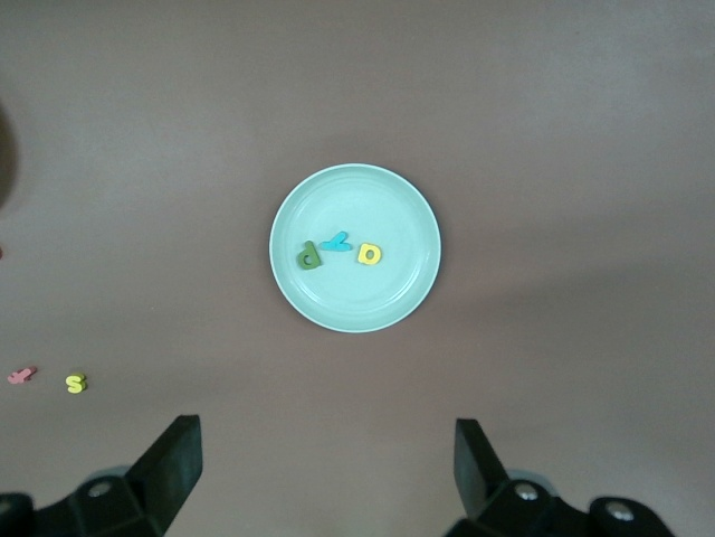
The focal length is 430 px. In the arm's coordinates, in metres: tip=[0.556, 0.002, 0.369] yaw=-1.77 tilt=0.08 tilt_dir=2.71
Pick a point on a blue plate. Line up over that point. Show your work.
Blue plate: at (355, 246)
Spot straight below the gripper: (353, 261)
Gap right in the picture ~ 0.003 m
Gap up in the picture ~ 0.018 m
Picture right, in the arm's axes = (cos(yaw), sin(yaw)) = (cos(-1.77), sin(-1.77)) = (-0.198, -0.980)
Picture up, in the arm's axes = (-sin(yaw), cos(yaw)) = (0.980, -0.198)
Move = gap right * picture right + gap up * picture up = 0.003 * (-0.198, -0.980) + 0.018 * (0.980, -0.198) = (0.017, -0.007) m
Target = tip + move = (0.556, 0.002) + (0.017, -0.007) = (0.573, -0.005) m
Length of the move = sqrt(0.017**2 + (-0.007)**2) = 0.018 m
Lined up to begin with (within 0.02 m)? 0.018 < 0.02, so yes
